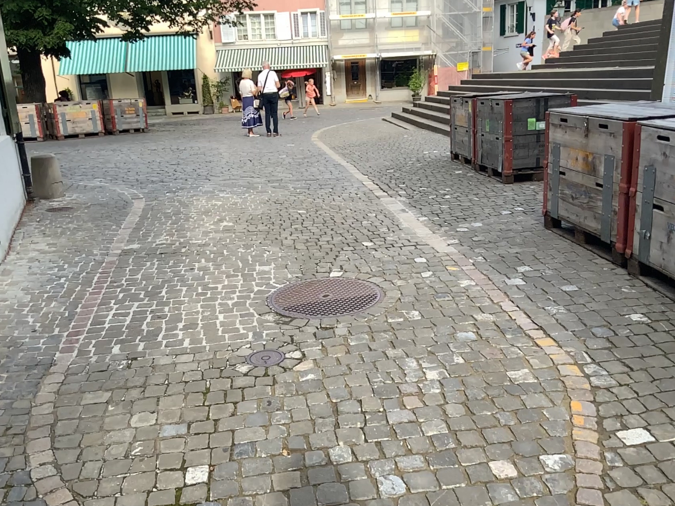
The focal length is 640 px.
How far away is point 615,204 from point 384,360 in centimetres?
210

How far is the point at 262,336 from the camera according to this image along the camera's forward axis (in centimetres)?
338

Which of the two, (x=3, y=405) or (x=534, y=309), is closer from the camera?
(x=3, y=405)

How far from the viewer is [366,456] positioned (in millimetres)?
2339

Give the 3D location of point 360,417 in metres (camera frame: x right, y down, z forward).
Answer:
(0.09, 0.67, 2.59)

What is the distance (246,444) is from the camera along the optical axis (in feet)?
8.02

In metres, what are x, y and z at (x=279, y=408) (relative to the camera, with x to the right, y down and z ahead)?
(-0.24, 0.66, 2.69)

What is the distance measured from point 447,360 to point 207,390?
112 centimetres

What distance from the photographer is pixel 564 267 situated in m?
4.21

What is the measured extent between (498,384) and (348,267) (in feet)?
5.91

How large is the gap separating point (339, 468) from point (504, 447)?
2.02 ft

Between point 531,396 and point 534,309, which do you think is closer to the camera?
point 531,396

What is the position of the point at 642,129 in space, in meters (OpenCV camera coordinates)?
(1.81, -0.73, 3.79)

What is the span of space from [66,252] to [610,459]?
4133mm

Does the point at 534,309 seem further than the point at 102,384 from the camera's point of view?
Yes

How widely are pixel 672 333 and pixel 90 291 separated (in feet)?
11.2

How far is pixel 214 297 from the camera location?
3950mm

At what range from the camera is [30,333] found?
11.5ft

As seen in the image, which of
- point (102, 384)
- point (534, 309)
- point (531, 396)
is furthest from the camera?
point (534, 309)

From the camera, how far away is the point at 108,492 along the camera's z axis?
7.22 ft

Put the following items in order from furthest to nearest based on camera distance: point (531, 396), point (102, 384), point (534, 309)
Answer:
point (534, 309) > point (102, 384) > point (531, 396)

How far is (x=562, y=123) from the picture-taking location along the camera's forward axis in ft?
15.6

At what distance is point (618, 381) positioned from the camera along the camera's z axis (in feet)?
9.03
